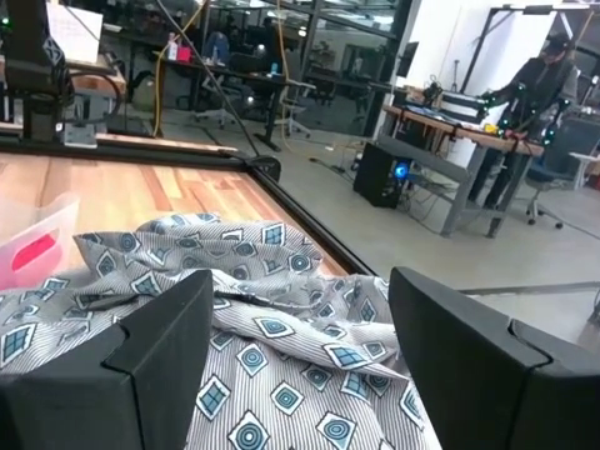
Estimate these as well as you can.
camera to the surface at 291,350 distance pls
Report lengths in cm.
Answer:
Its depth is about 22.2 centimetres.
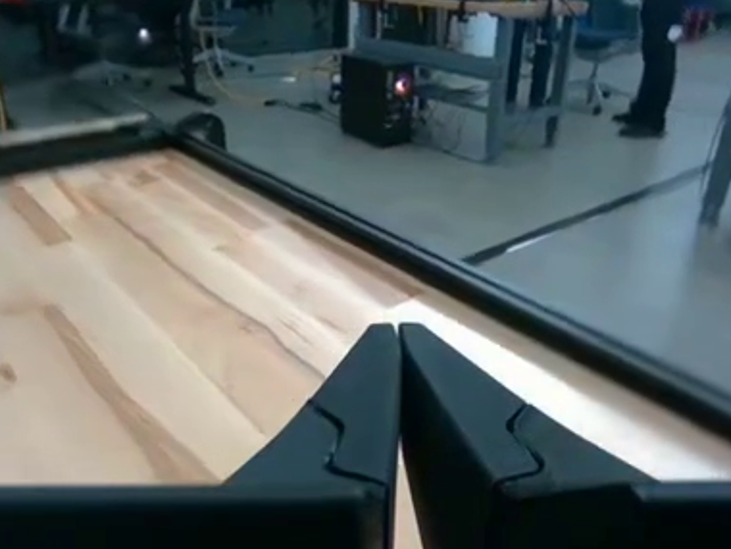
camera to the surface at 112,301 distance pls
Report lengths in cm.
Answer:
Its depth is about 44.4 centimetres.
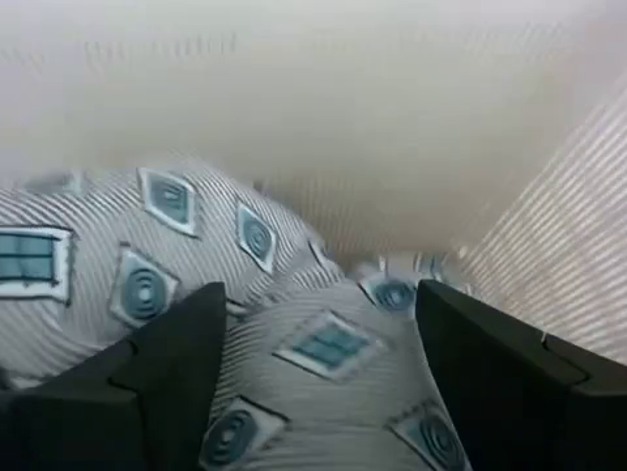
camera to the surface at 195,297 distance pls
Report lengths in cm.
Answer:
Its depth is about 9.4 centimetres.
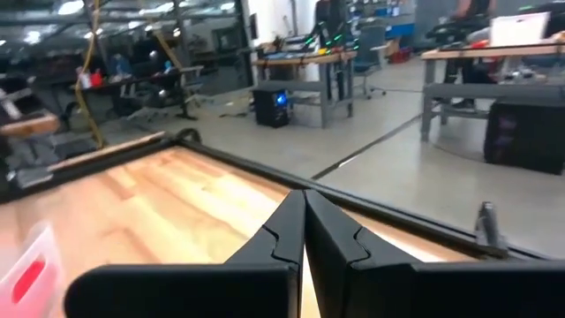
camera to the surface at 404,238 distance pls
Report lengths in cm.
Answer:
Its depth is about 34.7 centimetres.
